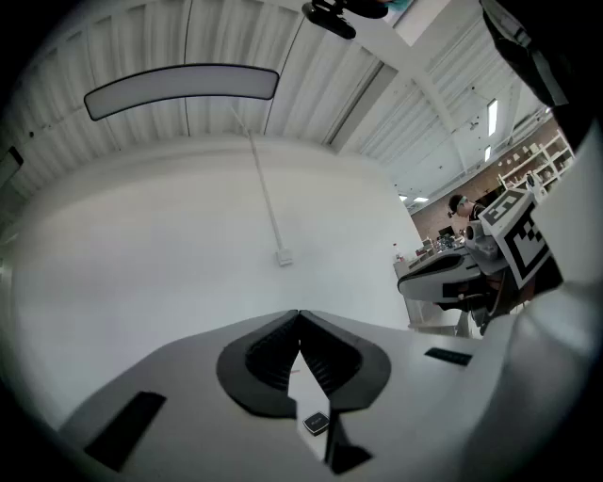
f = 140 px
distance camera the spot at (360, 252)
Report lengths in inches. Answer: 42.1 in
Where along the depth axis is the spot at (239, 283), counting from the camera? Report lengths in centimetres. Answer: 68.7 cm
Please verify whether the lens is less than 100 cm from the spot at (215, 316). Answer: yes
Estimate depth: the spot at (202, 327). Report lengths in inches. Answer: 21.3 in
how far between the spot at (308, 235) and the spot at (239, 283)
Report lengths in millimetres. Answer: 519 mm
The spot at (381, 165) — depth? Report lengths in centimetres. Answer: 200.8 cm
